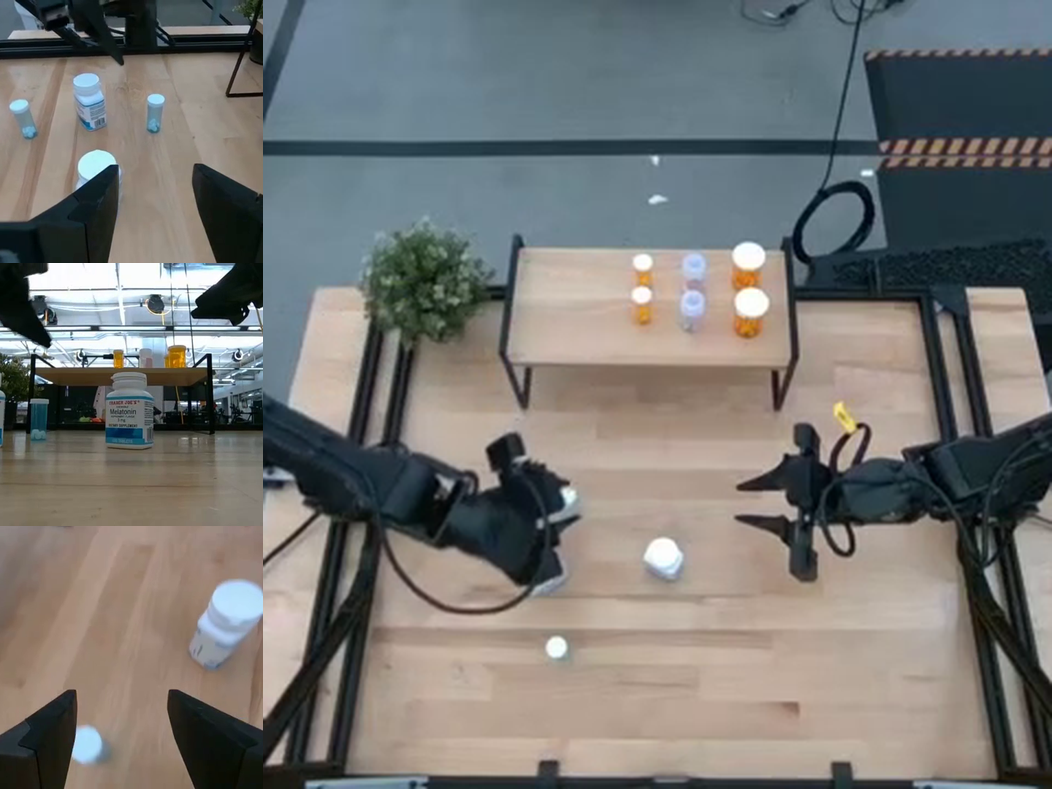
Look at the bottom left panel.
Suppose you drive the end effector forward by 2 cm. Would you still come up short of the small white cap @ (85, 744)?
yes
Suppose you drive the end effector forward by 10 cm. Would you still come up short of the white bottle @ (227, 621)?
no
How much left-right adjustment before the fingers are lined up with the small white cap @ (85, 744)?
Approximately 21 mm left.
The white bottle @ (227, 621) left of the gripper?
no
